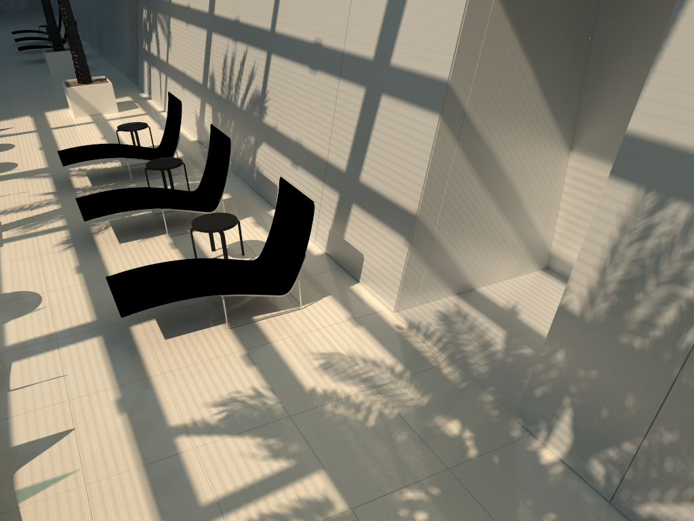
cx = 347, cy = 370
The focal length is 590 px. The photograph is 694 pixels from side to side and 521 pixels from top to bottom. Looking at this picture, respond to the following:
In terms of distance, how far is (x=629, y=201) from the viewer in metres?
3.77

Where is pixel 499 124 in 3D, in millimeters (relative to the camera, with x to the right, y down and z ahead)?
(1464, -2354, 5658)

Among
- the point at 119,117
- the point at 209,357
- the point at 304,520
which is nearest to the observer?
the point at 304,520

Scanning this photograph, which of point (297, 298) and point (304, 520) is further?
point (297, 298)

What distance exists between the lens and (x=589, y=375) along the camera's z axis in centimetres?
418

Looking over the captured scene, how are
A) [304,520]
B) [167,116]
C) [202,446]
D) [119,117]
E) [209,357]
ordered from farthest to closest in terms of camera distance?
[119,117] > [167,116] > [209,357] > [202,446] > [304,520]

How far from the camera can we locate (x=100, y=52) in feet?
70.3

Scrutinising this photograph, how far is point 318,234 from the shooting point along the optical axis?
765 cm

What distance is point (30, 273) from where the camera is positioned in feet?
23.9

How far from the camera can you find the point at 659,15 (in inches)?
197

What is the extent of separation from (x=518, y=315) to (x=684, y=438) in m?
2.78

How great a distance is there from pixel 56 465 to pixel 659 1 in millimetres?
6208

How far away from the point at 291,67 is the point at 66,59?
1399 centimetres

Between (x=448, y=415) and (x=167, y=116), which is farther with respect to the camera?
(x=167, y=116)

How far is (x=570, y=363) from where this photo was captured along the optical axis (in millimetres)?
4319

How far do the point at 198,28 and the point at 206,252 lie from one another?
20.1ft

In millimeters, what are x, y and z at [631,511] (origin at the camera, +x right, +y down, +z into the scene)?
(1922, 954, 3995)

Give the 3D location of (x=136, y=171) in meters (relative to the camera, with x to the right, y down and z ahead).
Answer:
(-3.71, -3.51, 10.42)

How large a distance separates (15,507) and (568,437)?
406 cm

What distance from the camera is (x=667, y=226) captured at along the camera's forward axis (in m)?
3.57

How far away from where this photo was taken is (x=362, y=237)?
671cm

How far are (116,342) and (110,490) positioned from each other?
207cm

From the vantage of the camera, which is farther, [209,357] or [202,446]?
[209,357]
